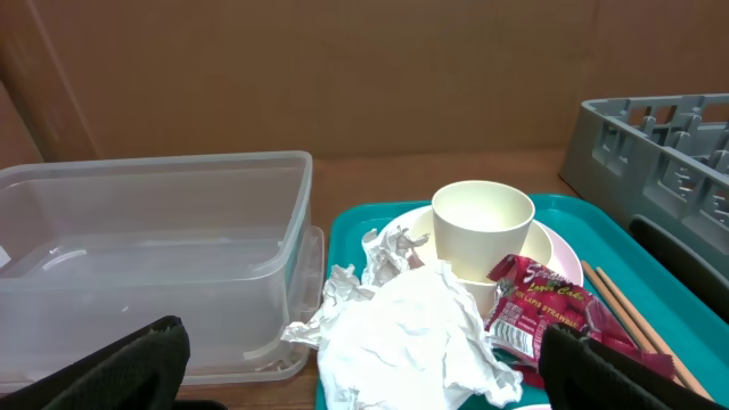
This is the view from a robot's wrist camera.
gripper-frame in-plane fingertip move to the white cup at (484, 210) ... Right by 9.9 cm and down by 6.6 cm.
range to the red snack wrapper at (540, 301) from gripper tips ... 20.7 cm.
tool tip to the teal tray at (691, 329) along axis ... 14.4 cm.
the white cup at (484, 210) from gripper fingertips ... 23.5 cm.
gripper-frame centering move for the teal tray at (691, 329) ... Right by 25.5 cm and down by 14.0 cm.
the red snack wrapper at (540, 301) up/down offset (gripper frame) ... Down by 10.2 cm.
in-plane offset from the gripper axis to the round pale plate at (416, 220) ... Right by 5.5 cm and down by 12.0 cm.
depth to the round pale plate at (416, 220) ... 40.5 cm.
